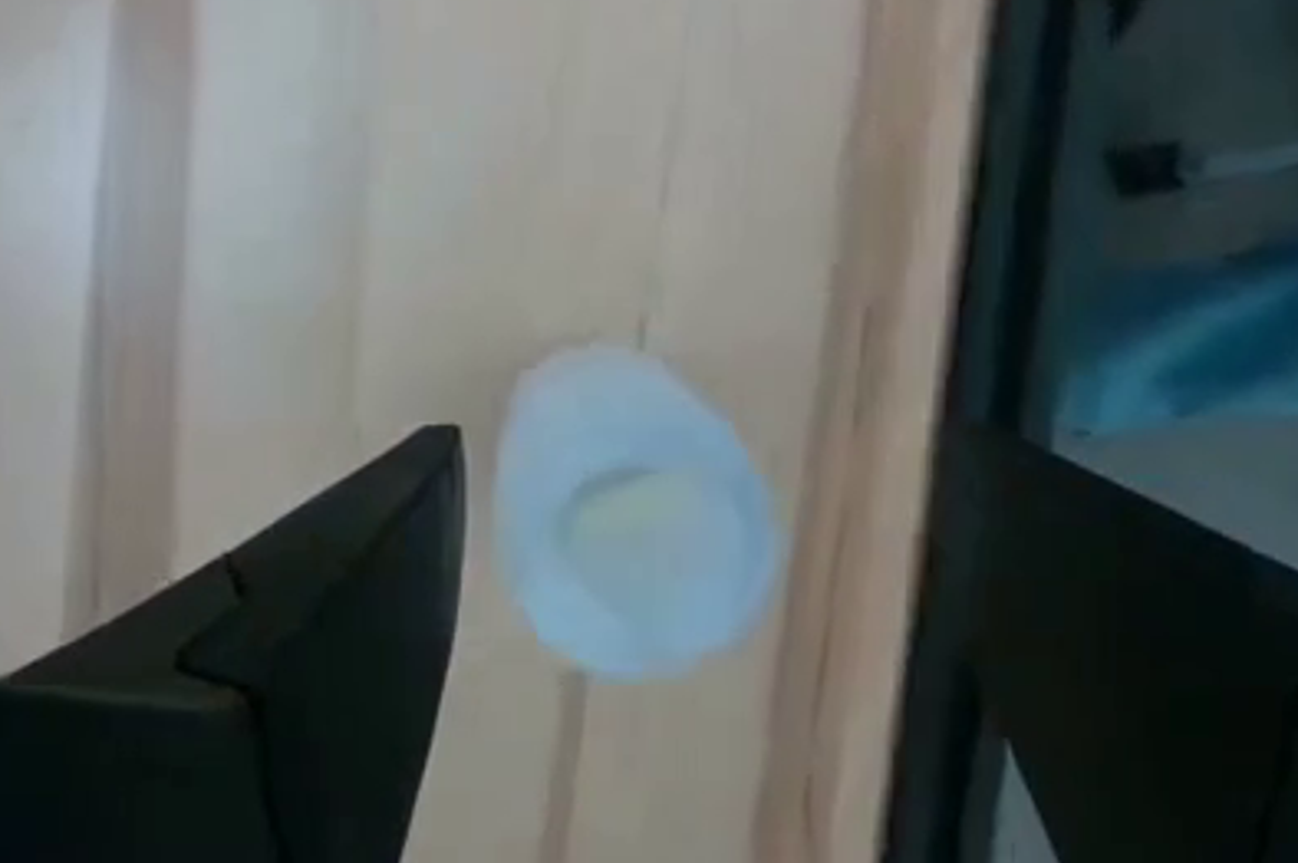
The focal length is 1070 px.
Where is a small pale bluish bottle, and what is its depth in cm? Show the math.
Position in the image: (637, 528)
Opposite edges: (507, 578), (741, 442)
Span in the image = sqrt((741 - 507)^2 + (578 - 442)^2) = 271 px
True span: about 3.2 cm
Distance = focal length * true span / span in the image = 1070 * 3.2 / 271 = 12.6 cm
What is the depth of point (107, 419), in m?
0.174
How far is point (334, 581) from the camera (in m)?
0.071
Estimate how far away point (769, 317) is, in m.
0.182
